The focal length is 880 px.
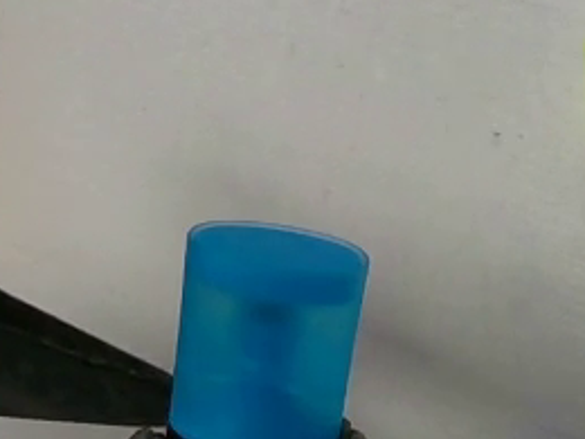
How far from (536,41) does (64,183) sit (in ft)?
0.791

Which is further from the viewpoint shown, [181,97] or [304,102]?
[181,97]

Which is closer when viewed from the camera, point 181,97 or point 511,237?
point 511,237

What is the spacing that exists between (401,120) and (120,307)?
172 millimetres

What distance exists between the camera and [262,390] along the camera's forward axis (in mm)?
125

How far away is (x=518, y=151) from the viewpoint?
287mm

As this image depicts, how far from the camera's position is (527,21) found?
0.283 metres

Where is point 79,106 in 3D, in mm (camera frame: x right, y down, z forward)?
(-98, -51, 420)

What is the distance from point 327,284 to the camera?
124 millimetres

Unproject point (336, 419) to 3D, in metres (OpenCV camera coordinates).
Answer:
(0.007, 0.031, 0.133)

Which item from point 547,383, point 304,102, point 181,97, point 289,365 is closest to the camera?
point 289,365

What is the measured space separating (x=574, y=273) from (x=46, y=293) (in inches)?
10.83

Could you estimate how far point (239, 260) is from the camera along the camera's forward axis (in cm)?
12.4

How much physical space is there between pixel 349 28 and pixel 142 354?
17.6 cm

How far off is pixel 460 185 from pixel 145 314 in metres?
0.168

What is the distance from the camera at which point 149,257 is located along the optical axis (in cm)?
39.8

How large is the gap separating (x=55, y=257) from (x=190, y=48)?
0.441ft

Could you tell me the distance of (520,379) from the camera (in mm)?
289

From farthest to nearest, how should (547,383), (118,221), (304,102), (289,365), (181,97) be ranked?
(118,221) → (181,97) → (304,102) → (547,383) → (289,365)

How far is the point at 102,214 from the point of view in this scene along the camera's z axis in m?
0.415

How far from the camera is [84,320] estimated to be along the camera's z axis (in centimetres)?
43.0

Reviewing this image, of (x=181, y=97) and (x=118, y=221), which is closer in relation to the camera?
(x=181, y=97)

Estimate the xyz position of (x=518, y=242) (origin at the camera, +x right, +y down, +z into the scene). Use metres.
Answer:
(0.073, 0.008, 0.288)
